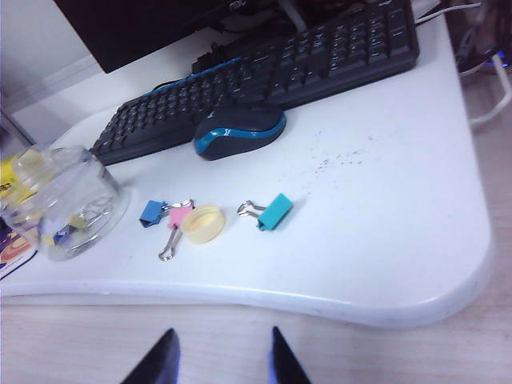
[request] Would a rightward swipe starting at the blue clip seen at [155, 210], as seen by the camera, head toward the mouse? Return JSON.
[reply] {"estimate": "yes"}
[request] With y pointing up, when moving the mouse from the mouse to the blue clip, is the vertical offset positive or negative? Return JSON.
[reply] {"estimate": "negative"}
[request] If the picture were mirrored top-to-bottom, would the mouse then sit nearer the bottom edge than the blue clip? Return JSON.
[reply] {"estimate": "yes"}
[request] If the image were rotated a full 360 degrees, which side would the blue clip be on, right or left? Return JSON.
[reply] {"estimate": "left"}
